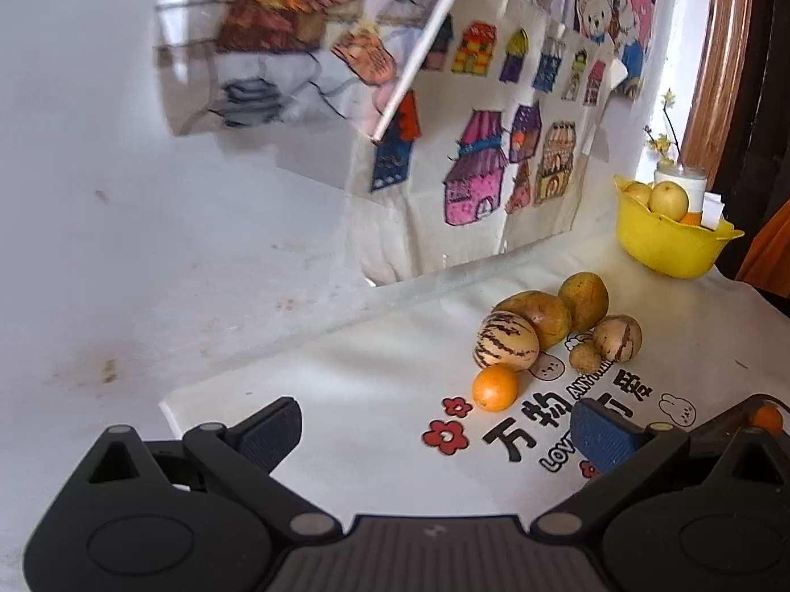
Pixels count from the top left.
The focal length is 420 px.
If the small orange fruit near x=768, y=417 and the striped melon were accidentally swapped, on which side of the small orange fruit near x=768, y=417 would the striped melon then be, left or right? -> right
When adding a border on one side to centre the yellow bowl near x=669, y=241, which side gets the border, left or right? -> right
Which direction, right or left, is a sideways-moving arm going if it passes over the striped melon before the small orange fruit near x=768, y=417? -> right
